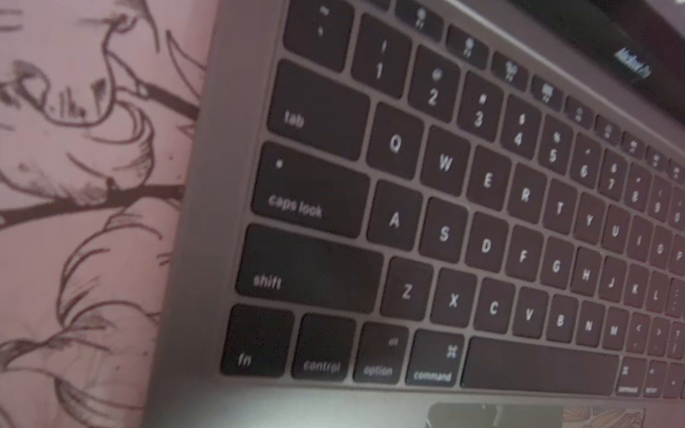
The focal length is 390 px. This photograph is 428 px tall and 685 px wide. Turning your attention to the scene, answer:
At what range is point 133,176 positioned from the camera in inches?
3.35

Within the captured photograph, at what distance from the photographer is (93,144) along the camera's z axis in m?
0.081

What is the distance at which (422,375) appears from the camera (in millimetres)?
119

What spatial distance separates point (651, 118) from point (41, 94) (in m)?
0.209

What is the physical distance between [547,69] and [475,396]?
10.4 cm

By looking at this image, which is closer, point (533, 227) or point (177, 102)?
point (177, 102)

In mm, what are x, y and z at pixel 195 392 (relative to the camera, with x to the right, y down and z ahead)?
(-34, 39, 85)

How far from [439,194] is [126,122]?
0.084 metres

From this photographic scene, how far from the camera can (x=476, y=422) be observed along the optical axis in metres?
0.132

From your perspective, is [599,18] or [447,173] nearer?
[447,173]

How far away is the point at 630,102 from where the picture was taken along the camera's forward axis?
164mm

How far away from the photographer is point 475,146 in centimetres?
12.4

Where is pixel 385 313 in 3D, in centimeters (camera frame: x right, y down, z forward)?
(1.2, 2.7, 11.1)

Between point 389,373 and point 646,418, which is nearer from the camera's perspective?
point 389,373

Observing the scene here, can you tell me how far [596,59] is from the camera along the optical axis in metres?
0.151

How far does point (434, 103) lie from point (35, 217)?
0.101 metres

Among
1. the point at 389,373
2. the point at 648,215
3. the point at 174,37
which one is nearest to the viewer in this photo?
the point at 174,37

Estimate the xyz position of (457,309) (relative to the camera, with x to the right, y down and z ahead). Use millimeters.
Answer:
(36, 29, 124)

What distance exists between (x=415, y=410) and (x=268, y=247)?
0.229ft

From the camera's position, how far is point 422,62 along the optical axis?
0.112 m

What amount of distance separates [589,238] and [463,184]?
7.0 cm

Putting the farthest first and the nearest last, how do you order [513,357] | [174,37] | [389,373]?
[513,357] > [389,373] > [174,37]

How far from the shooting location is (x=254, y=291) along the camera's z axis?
9.1 cm
